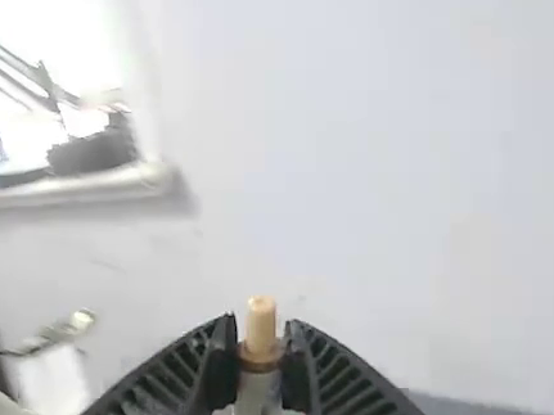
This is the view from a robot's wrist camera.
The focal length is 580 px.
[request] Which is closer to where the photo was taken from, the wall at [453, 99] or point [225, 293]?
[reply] That would be the wall at [453, 99].
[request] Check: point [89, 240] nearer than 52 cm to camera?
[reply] no
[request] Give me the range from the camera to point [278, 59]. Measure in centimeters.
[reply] That's 59.1 cm.
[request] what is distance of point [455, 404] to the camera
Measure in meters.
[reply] 0.552 m, roughly.
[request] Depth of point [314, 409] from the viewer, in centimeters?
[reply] That's 9.9 cm.
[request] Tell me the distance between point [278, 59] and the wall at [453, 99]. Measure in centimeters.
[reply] It comes to 18.7 cm.
